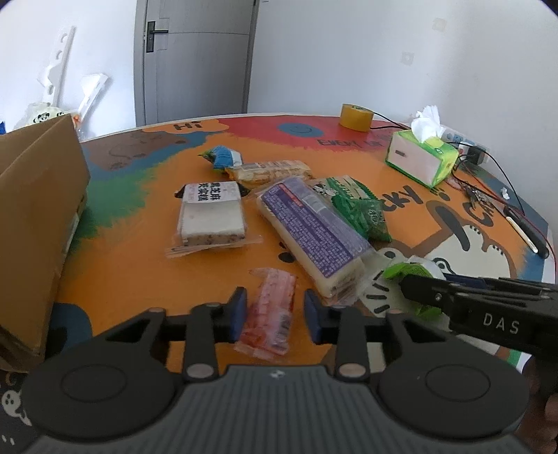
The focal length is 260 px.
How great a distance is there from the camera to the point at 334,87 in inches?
42.65

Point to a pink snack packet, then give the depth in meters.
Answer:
(274,314), 0.135 meters

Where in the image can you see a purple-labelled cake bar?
(310, 227)

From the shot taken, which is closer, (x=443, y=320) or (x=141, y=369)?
(x=141, y=369)

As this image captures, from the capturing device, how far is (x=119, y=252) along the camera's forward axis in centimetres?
18.9

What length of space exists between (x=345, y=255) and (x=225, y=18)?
1.993 meters

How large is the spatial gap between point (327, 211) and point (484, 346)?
18.3cm

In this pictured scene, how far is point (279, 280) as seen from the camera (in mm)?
151

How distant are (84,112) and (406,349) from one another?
188.4 cm

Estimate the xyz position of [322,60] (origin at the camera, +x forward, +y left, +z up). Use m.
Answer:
(1.085, -0.228, 0.868)

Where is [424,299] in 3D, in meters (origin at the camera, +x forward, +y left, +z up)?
(0.144, -0.094, -0.042)

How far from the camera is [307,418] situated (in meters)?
0.044

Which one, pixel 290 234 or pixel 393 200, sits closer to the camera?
pixel 290 234

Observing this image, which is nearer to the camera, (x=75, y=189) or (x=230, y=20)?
(x=75, y=189)

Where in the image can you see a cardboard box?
(35, 217)

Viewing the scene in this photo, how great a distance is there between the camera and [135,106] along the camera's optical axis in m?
1.456

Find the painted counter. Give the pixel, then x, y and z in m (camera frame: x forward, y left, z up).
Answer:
(146, 265), at (0.183, 0.101, -0.025)

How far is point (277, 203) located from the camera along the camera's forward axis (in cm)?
22.1

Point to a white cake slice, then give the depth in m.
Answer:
(211, 217), 0.199 m

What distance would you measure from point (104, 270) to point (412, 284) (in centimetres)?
23.1

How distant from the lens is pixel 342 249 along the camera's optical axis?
0.180 metres

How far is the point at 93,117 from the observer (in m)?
1.324
